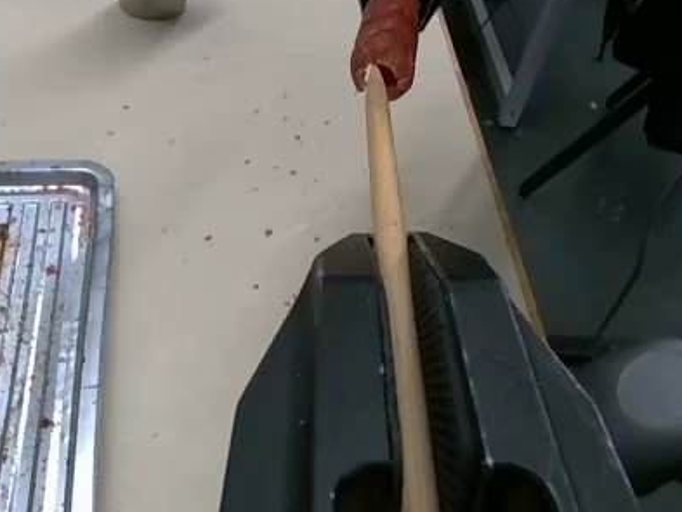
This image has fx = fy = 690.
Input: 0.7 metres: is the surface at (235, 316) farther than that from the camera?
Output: no
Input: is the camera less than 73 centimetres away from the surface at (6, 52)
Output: yes
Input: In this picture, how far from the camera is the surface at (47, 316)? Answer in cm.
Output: 28.5 centimetres
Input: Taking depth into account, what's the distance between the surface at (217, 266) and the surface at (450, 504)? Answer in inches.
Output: 10.6 inches
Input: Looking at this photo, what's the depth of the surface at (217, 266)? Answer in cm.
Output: 32.4 centimetres
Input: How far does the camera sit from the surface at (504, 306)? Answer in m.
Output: 0.074 metres
